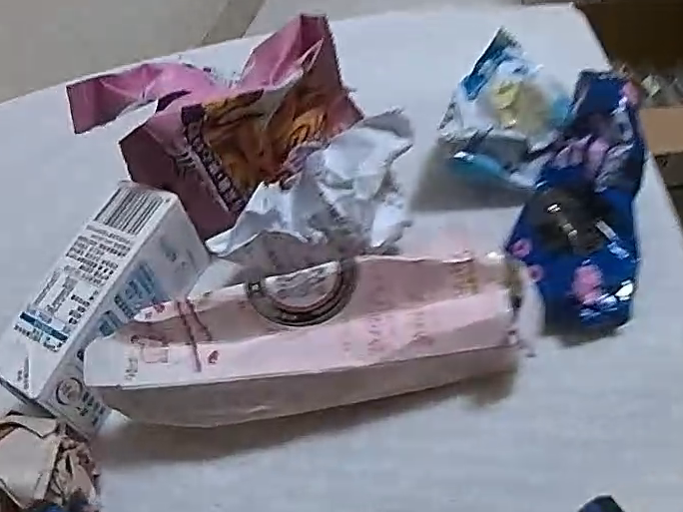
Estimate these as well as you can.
Placing cropped thumbnails of the blue wrapper @ (585, 215) and the pink packet @ (311, 344) side by side in their original left-to-right order, which would be at the right end, the blue wrapper @ (585, 215) or the pink packet @ (311, 344)?
[A] the pink packet [B] the blue wrapper
[B] the blue wrapper
If the blue wrapper @ (585, 215) tows the pink packet @ (311, 344) behind it, which way is the pair heading in the image, left or right?
[A] left [B] right
[B] right
On a centred gripper, which side is a bumper pad against the purple snack bag @ (231, 125) least needed, left or right?
[A] right [B] left
[A] right
For someone facing the lens head-on, which arm, left or right, would have to reach across their body to touch the purple snack bag @ (231, 125)?
[A] left [B] right
[A] left
